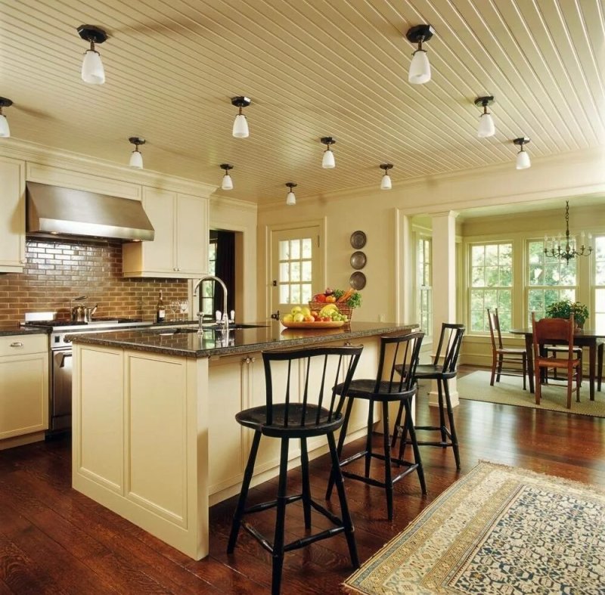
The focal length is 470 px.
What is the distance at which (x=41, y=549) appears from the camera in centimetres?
214

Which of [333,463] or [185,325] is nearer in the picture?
[333,463]

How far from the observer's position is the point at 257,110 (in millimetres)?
3305

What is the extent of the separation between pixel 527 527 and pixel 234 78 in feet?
9.55

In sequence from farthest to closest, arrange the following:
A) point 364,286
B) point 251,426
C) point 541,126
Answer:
1. point 364,286
2. point 541,126
3. point 251,426

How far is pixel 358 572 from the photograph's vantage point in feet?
6.37

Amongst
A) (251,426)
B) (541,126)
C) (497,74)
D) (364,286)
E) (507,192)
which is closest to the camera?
(251,426)

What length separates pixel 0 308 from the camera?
4074 mm

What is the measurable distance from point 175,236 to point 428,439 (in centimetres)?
336

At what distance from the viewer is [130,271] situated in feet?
16.3

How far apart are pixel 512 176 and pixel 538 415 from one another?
2337mm

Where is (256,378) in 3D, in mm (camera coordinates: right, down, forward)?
(-266, 471, 2725)

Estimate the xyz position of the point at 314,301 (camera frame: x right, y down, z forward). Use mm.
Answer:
(97, 29, 3643)

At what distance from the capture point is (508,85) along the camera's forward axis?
294cm

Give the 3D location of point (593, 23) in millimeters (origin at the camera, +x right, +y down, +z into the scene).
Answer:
(1420, -1337, 2285)

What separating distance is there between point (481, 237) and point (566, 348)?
2396mm

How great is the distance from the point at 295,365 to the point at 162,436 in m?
1.02

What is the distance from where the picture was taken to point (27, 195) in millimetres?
4000

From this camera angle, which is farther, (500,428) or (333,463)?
(500,428)

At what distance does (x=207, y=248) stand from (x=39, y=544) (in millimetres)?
3795

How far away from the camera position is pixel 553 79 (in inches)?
113

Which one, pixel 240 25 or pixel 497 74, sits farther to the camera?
pixel 497 74

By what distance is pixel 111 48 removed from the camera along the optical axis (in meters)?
2.44
